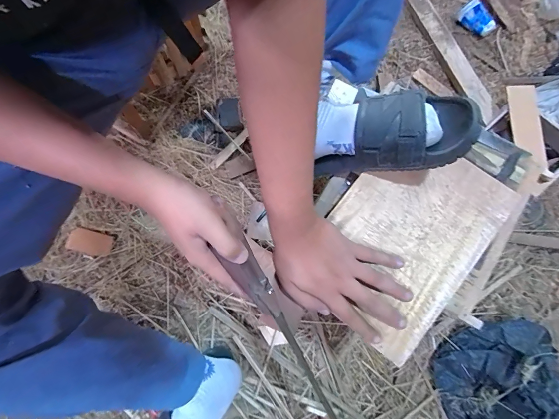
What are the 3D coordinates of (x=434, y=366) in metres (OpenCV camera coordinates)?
(0.310, 0.315, 0.638)

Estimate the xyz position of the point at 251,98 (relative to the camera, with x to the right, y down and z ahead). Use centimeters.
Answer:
(-2.5, -9.9, 28.4)

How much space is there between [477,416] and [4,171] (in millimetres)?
856

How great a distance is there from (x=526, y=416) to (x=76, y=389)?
74.7 cm

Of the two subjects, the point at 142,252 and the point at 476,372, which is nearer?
the point at 476,372

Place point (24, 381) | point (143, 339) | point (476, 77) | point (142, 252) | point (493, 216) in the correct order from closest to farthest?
point (24, 381) → point (493, 216) → point (143, 339) → point (142, 252) → point (476, 77)

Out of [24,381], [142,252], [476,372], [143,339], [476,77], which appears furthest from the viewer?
[476,77]

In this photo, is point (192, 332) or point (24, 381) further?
point (192, 332)

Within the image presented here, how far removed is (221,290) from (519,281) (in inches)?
25.75

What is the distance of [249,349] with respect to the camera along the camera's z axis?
2.109 ft

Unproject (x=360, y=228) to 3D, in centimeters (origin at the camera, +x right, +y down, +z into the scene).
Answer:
(11.3, 2.7, 44.5)

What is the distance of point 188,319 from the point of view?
68.5 cm

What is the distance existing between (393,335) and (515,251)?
18.52 inches

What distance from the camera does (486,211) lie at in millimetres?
440

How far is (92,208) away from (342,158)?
1.910 feet

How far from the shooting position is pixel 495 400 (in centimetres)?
61.7

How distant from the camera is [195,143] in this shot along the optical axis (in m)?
0.749

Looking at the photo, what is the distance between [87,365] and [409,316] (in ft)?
1.367

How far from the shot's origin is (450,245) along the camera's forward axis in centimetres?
43.2

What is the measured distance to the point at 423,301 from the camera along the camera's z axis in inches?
16.50

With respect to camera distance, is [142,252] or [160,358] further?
[142,252]

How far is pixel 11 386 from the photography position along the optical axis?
352 mm

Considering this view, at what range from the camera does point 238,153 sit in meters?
0.728
